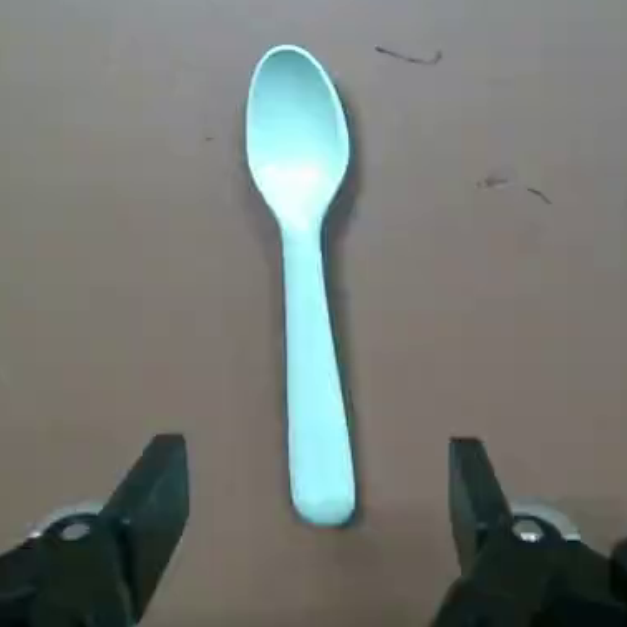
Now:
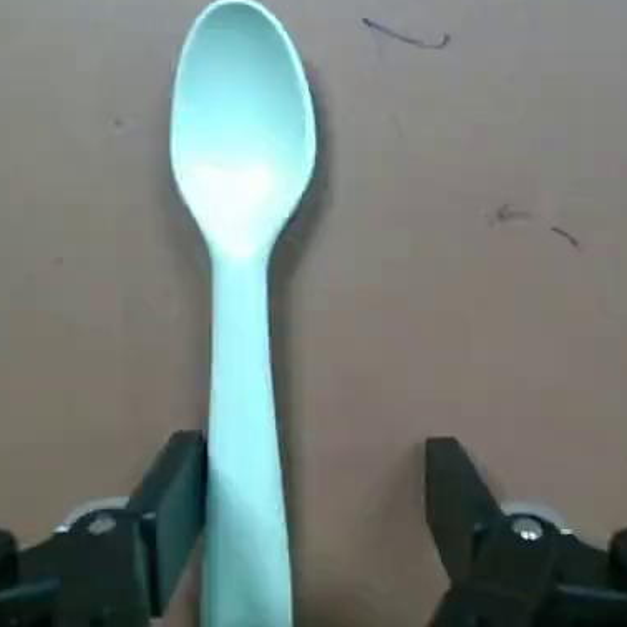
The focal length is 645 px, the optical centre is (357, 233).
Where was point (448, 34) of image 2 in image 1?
[439, 50]
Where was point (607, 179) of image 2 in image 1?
[568, 151]
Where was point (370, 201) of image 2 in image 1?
[393, 182]
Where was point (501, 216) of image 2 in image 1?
[488, 184]
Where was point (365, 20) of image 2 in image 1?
[377, 48]
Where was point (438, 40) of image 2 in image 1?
[433, 57]
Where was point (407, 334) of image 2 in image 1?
[428, 276]
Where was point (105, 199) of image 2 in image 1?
[204, 197]
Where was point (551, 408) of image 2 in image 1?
[538, 323]
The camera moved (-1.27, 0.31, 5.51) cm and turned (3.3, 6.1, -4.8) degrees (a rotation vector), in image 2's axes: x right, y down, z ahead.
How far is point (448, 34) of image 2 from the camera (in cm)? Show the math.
Match in image 1: (439, 50)
Lens distortion: small
Without the rotation = (439, 50) rotated by (-3.3, -6.1, 4.8) degrees = (382, 95)
Shift in x = 382 - 448 = -66 px
Pixels from centre = 382 - 357 = 25 px
Depth = (focal length * move right - pixels from centre * move ahead) / shift = (645 * (-1.27) - 25 * 5.51) / (-66) = (-819.15 - 137.75) / (-66) = -956.9 / (-66) = 14.5 cm
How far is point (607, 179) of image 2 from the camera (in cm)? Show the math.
Match in image 1: (568, 151)
Lens distortion: small
Without the rotation = (568, 151) rotated by (-3.3, -6.1, 4.8) degrees = (498, 205)
Shift in x = 498 - 607 = -109 px
Pixels from centre = 498 - 357 = 141 px
Depth = (focal length * move right - pixels from centre * move ahead) / shift = (645 * (-1.27) - 141 * 5.51) / (-109) = (-819.15 - 776.91) / (-109) = -1596.06 / (-109) = 14.6 cm
